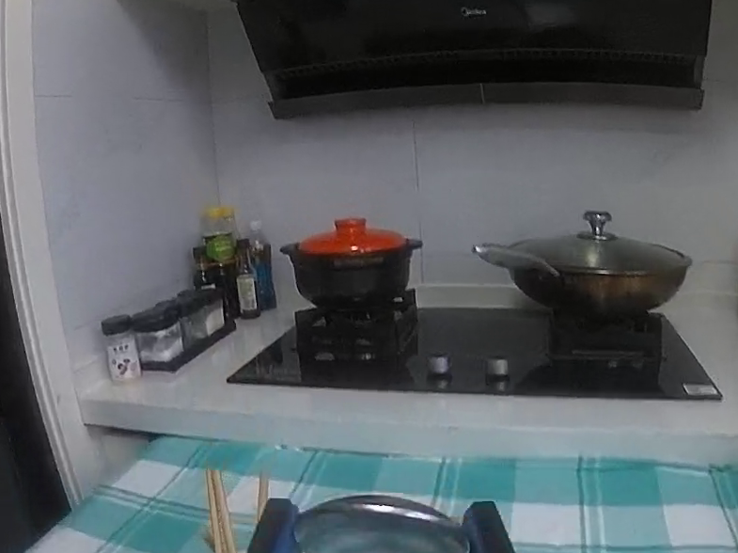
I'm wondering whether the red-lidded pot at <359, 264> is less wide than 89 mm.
No.
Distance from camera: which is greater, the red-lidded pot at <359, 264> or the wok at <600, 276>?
red-lidded pot
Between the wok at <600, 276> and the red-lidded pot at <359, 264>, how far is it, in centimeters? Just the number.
37.4
